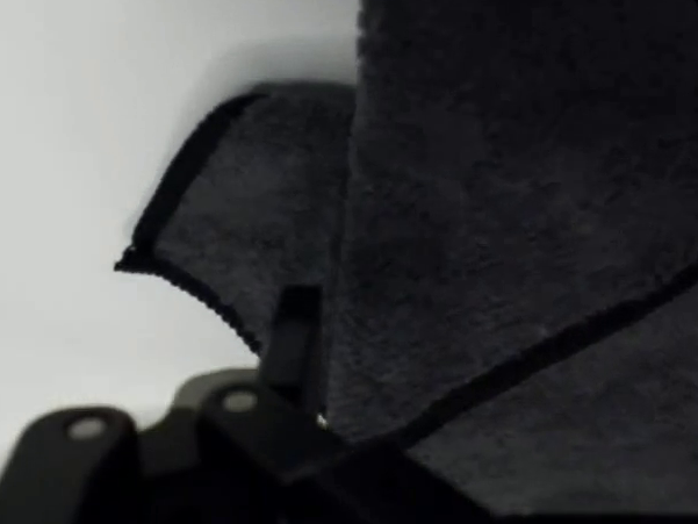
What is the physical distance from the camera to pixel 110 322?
0.760ft

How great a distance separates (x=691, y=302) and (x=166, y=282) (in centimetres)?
12.7

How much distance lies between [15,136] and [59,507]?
0.431 ft

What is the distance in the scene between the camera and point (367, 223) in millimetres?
174

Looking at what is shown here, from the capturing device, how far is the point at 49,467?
0.10 meters

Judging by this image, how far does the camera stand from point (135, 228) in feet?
0.70

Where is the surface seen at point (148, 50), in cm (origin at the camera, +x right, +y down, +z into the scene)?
(-4.5, -4.7, 19.0)

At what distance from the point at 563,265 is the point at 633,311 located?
18 mm

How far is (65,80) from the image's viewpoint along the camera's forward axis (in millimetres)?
196

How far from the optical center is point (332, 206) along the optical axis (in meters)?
0.19

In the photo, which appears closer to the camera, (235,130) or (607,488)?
(235,130)

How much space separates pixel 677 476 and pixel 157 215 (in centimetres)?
14.3

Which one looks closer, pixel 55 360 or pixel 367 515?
pixel 367 515

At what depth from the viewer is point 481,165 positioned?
0.17m

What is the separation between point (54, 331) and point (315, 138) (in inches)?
3.87

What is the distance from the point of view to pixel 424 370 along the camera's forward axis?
0.612ft

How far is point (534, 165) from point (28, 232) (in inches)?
5.09

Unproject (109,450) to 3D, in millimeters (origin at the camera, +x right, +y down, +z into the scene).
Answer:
(-29, 23, 105)

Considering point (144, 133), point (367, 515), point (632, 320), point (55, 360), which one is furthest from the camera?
point (55, 360)

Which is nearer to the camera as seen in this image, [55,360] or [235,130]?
[235,130]

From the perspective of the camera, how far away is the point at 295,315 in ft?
0.47

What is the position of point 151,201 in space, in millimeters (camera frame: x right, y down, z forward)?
(-48, -15, 209)

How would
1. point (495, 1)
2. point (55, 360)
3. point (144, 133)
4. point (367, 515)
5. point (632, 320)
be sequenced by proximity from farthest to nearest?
point (55, 360) → point (144, 133) → point (632, 320) → point (495, 1) → point (367, 515)
